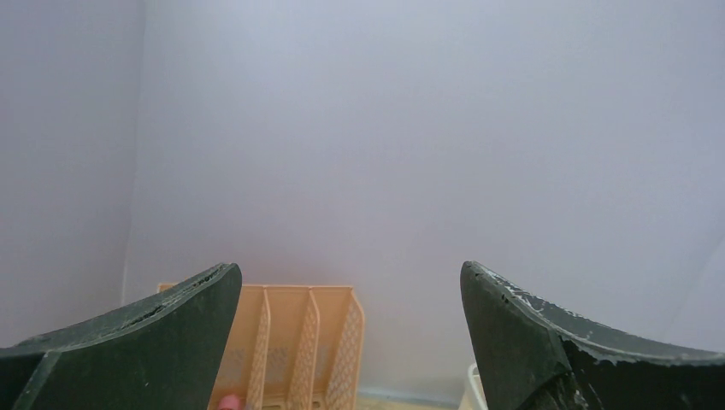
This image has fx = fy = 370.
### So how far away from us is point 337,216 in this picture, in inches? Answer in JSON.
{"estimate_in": 27.2}

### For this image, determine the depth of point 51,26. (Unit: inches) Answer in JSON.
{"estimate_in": 15.7}

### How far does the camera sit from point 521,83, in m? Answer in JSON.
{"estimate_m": 0.641}

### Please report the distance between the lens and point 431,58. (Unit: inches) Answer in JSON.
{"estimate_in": 24.3}

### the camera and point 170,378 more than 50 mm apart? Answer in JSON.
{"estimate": true}

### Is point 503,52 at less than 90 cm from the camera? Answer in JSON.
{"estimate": true}

